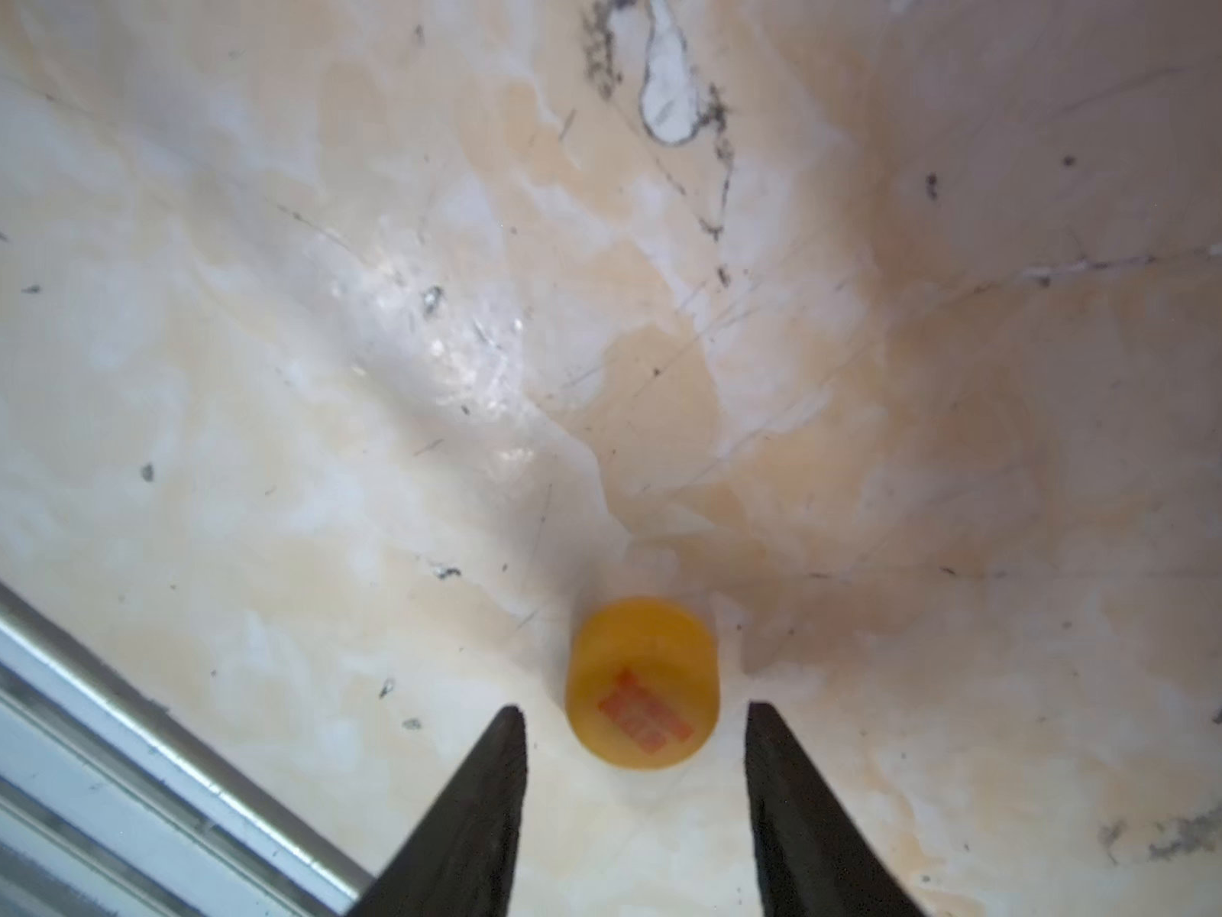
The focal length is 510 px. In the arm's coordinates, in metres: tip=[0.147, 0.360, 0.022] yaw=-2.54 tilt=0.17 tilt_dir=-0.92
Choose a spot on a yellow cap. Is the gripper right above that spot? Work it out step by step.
Yellow cap: at (674, 714)
Going straight down, the gripper lands at: (640, 688)
Error right in the image ≈ 0.005 m
Error up in the image ≈ 0.010 m, after correcting for the viewing angle (in raw pixels, the point is below the landing spot)
Image right, in the arm's axes = (cos(yaw), sin(yaw)) = (cos(-2.54), sin(-2.54)) = (-0.824, -0.566)
Image up, in the arm's axes = (-sin(yaw), cos(yaw)) = (0.566, -0.824)
Move = error right × image right + error up × image up = 0.005 × (-0.824, -0.566) + 0.010 × (0.566, -0.824) = (0.002, -0.011) m
Target = tip + move = (0.147, 0.360) + (0.002, -0.011) = (0.149, 0.349) m
Distance to move = √(0.002² + (-0.011)²) = 0.011 m
Lined up (within 0.02 m)? 0.011 < 0.02, so yes
